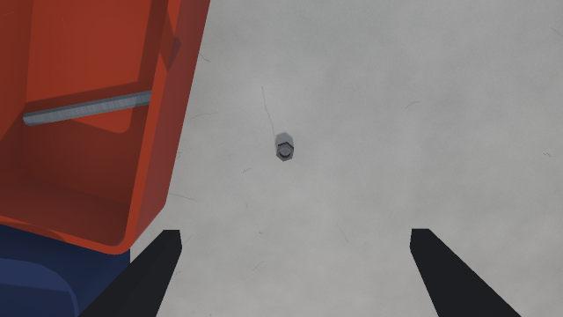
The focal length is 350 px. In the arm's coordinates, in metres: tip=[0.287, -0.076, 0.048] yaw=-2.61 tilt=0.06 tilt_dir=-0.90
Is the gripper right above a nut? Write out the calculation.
Nut: pixel (281, 155)
Where the gripper would land: (294, 159)
Gap right in the picture ≈ -0.008 m
Gap up in the picture ≈ 0.004 m
Picture right, in the arm's axes = (cos(yaw), sin(yaw)) = (cos(-2.61), sin(-2.61)) = (-0.862, -0.507)
Picture up, in the arm's axes = (-sin(yaw), cos(yaw)) = (0.507, -0.862)
Move = gap right × picture right + gap up × picture up = -0.008 × (-0.862, -0.507) + 0.004 × (0.507, -0.862) = (0.009, 0.001) m
Goal = tip + move = (0.287, -0.076) + (0.009, 0.001) = (0.296, -0.075) m
Length of the move = √(0.009² + 0.001²) = 0.009 m
Lined up (within 0.02 m)? 0.009 < 0.02, so yes
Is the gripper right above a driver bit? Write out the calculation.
Driver bit: pixel (88, 108)
Where the gripper would land: (294, 159)
Gap right in the picture ≈ -0.115 m
Gap up in the picture ≈ 0.035 m
Picture right, in the arm's axes = (cos(yaw), sin(yaw)) = (cos(-2.61), sin(-2.61)) = (-0.862, -0.507)
Picture up, in the arm's axes = (-sin(yaw), cos(yaw)) = (0.507, -0.862)
Move = gap right × picture right + gap up × picture up = -0.115 × (-0.862, -0.507) + 0.035 × (0.507, -0.862) = (0.117, 0.028) m
Goal = tip + move = (0.287, -0.076) + (0.117, 0.028) = (0.404, -0.048) m
Length of the move = √(0.117² + 0.028²) = 0.120 m
Lined up (within 0.02 m)? 0.120 ≥ 0.02, so no
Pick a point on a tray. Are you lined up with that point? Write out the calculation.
Tray: pixel (97, 151)
Where the gripper would land: (294, 159)
Gap right in the picture ≈ -0.119 m
Gap up in the picture ≈ 0.009 m
Picture right, in the arm's axes = (cos(yaw), sin(yaw)) = (cos(-2.61), sin(-2.61)) = (-0.862, -0.507)
Picture up, in the arm's axes = (-sin(yaw), cos(yaw)) = (0.507, -0.862)
Move = gap right × picture right + gap up × picture up = -0.119 × (-0.862, -0.507) + 0.009 × (0.507, -0.862) = (0.107, 0.053) m
Goal = tip + move = (0.287, -0.076) + (0.107, 0.053) = (0.394, -0.023) m
Length of the move = √(0.107² + 0.053²) = 0.119 m
Lined up (within 0.02 m)? 0.119 ≥ 0.02, so no
